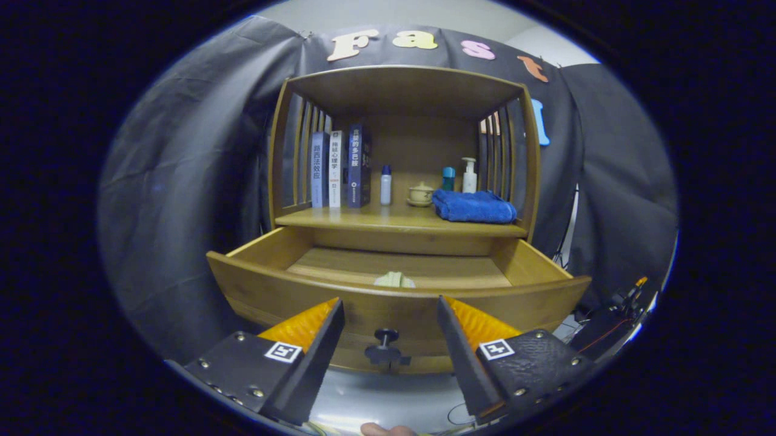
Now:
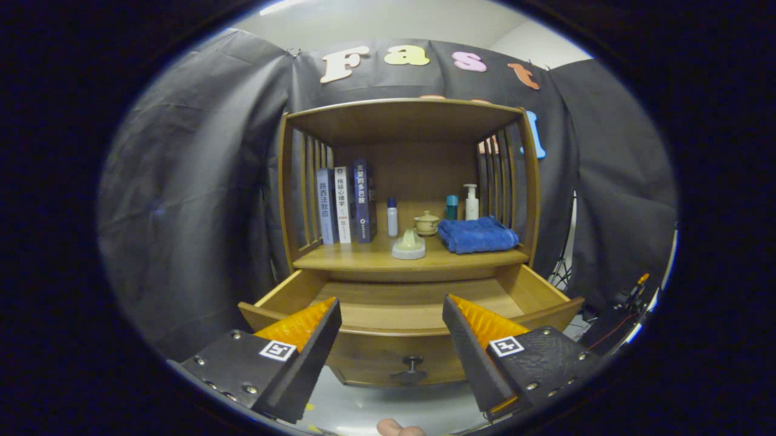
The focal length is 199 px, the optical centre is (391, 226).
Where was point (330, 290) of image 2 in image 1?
[313, 255]
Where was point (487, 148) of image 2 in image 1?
[488, 127]
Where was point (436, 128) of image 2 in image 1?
[437, 99]
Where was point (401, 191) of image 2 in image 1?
[397, 161]
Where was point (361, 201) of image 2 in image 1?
[354, 164]
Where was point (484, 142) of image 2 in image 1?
[485, 119]
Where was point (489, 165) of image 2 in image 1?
[490, 144]
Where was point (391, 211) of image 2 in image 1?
[385, 178]
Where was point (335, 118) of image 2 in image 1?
[336, 83]
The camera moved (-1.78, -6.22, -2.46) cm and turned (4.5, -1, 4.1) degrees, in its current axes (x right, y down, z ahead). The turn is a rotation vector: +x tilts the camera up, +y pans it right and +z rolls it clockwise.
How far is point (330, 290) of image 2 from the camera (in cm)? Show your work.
Match in image 1: (313, 255)
Lens distortion: too large to triangulate
Depth by eye: about 49.7 cm
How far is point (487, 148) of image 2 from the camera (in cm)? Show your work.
Match in image 1: (488, 127)
Lens distortion: too large to triangulate
Depth by eye: about 56.6 cm
